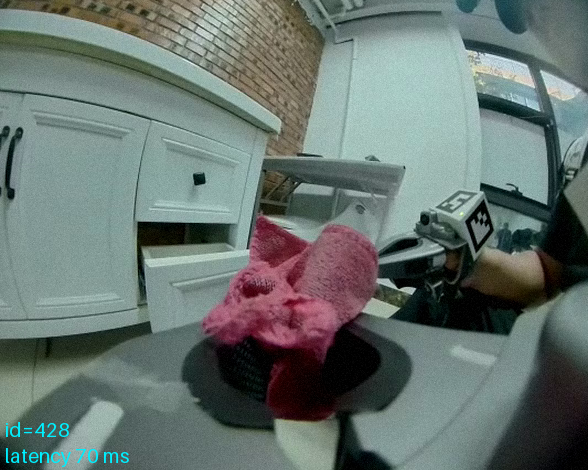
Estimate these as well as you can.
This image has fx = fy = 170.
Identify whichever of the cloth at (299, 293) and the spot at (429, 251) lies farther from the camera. the spot at (429, 251)
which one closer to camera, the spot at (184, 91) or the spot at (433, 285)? the spot at (433, 285)
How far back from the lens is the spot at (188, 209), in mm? 374 millimeters
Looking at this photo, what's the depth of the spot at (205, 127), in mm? 333 millimeters
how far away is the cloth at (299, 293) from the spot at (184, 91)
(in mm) 473 millimeters
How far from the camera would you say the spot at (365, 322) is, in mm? 78 millimeters
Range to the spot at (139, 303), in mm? 317 millimeters
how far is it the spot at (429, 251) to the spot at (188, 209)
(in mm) 486 millimeters
